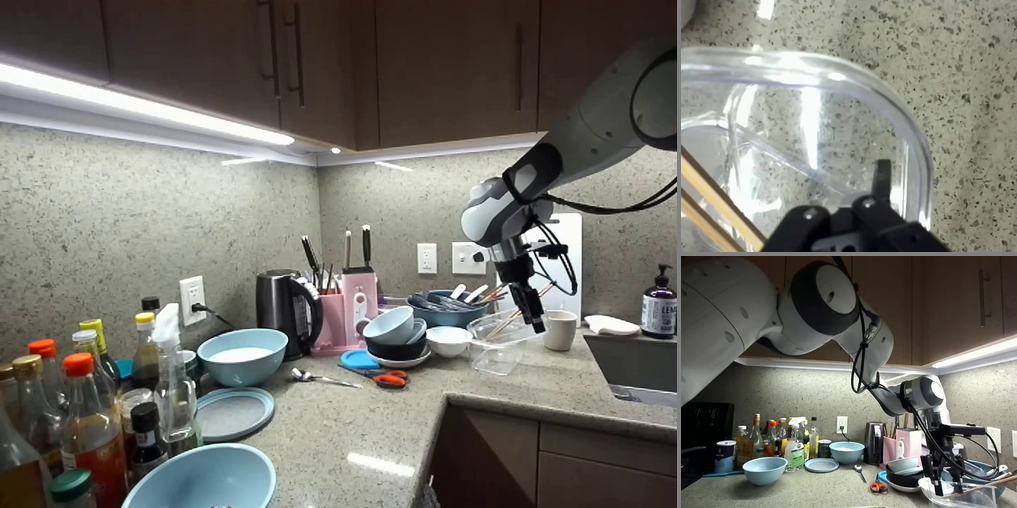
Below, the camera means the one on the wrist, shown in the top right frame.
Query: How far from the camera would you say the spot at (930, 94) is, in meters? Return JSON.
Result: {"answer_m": 0.286}
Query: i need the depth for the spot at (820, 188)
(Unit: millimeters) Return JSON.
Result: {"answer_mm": 290}
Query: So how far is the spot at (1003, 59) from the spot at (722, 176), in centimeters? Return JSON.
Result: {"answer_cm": 24.4}
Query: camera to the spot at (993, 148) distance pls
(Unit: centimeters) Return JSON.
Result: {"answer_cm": 28.2}
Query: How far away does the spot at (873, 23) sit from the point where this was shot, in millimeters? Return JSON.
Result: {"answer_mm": 290}
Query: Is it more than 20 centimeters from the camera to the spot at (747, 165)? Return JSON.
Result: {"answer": true}
